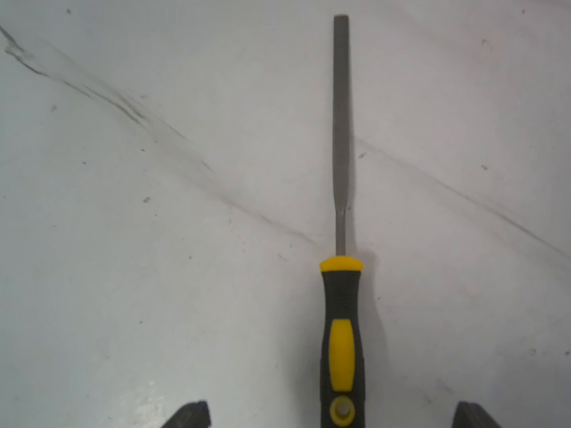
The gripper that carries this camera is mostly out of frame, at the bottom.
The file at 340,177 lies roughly 0.092m from the fingertips.
